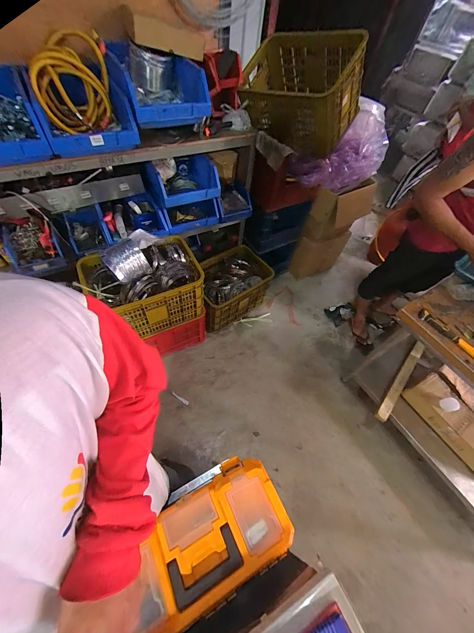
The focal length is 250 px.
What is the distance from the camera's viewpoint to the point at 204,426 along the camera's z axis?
1381 millimetres

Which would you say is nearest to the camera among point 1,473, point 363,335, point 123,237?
point 1,473

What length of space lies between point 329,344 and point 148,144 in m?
1.52

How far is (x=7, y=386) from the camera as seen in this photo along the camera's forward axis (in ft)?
0.56

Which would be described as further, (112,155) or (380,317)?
(380,317)

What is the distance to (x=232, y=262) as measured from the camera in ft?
5.51

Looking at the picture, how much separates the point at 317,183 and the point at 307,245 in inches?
18.02

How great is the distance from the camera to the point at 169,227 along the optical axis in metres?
1.32

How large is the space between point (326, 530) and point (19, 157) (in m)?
1.98

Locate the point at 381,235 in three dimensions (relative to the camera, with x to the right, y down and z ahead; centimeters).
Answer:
(125.3, -70.3, 216.1)

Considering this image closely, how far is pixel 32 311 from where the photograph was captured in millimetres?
181

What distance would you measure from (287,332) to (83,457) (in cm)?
159.3

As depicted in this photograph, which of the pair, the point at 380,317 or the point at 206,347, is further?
the point at 380,317

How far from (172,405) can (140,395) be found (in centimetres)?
116.2

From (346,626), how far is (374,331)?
1.70 m

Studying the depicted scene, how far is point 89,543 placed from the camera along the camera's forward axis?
26.9 cm

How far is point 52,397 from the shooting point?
20.5 cm

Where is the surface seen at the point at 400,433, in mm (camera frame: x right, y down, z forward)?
(885, 633, 1350)

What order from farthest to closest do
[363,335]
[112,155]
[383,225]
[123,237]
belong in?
[383,225]
[363,335]
[123,237]
[112,155]

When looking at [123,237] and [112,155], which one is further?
[123,237]

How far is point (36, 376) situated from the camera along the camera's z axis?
18.4 cm

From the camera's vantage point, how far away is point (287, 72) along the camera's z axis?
1385mm

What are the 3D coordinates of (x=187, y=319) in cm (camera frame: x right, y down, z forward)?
(-27.2, 1.6, 136.5)
